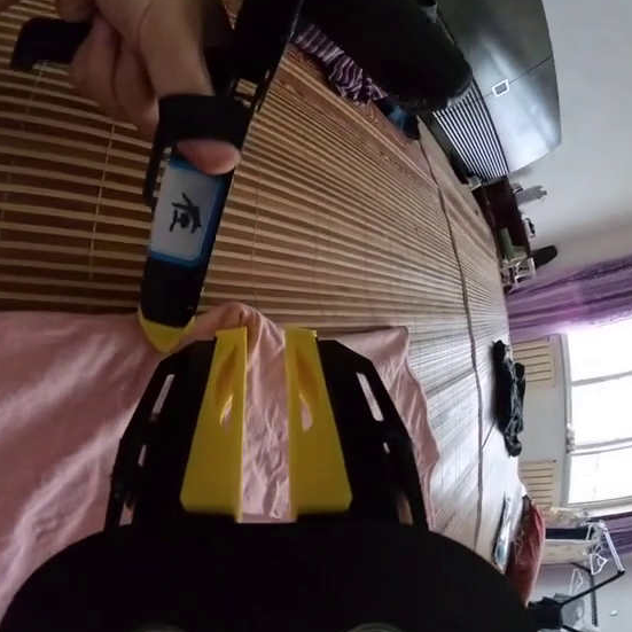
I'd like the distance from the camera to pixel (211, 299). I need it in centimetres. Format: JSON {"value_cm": 21.0}
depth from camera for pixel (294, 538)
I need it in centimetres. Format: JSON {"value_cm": 4.9}
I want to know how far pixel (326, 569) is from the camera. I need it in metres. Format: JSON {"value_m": 0.044}
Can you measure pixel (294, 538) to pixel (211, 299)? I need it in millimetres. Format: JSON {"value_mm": 182}
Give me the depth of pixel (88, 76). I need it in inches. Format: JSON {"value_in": 3.4}
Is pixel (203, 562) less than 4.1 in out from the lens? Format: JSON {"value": true}
